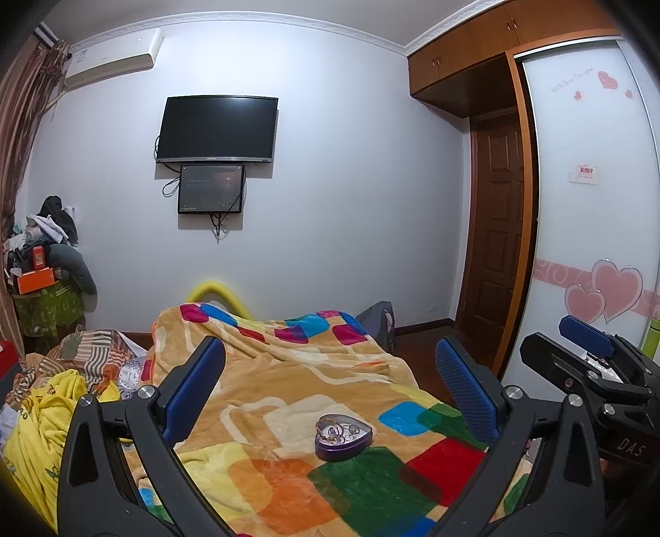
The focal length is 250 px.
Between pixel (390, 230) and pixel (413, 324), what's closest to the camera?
Pixel (390, 230)
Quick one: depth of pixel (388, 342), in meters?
Around 1.63 m
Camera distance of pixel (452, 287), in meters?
Around 2.25 m
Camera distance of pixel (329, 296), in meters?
Around 1.79 m
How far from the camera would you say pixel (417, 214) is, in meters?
Around 1.92 m
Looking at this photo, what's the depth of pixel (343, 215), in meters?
Around 1.71 m
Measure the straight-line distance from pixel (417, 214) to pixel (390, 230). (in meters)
Around 0.29 m
